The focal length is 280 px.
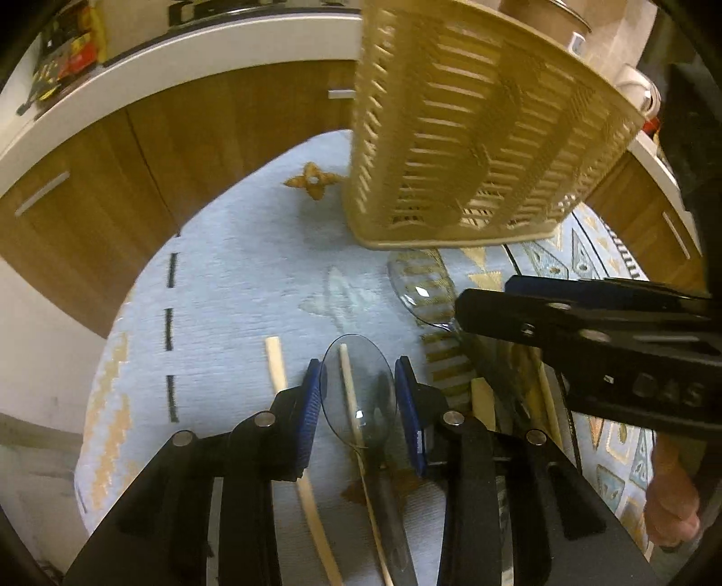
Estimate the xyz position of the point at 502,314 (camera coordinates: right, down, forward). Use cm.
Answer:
(5.3, 0.6, 9.5)

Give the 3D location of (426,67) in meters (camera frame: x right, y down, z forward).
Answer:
(0.023, -0.081, 0.070)

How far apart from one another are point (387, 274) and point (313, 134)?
0.763ft

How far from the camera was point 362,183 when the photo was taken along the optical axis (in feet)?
0.468

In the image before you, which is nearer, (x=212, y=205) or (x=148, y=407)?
(x=148, y=407)

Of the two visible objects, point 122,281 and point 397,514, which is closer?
point 397,514

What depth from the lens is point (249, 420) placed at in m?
0.075

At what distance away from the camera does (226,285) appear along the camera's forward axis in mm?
151

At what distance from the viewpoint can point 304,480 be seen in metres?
0.112

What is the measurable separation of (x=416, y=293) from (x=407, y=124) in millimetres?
95

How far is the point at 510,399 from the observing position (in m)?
0.135

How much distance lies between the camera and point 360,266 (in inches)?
6.50

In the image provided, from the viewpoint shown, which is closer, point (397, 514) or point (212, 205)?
point (397, 514)

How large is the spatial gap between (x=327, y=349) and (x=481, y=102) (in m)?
0.137

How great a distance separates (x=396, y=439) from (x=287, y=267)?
0.113m

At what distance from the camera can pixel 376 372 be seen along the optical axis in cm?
13.3

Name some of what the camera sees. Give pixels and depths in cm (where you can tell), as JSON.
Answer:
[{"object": "tan basket", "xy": [469, 149], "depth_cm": 10.7}, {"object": "patterned cloth", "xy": [235, 289], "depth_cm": 15.0}, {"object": "clear spoon", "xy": [359, 397]}]

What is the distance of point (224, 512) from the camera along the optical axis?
0.042 meters
